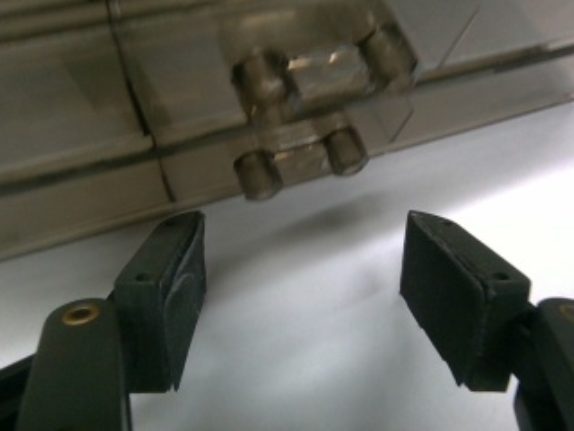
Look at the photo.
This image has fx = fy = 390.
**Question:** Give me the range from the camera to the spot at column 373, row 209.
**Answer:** 12.5cm.

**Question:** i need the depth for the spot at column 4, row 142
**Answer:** 6.8cm.

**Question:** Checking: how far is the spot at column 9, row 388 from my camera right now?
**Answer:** 5.7cm.

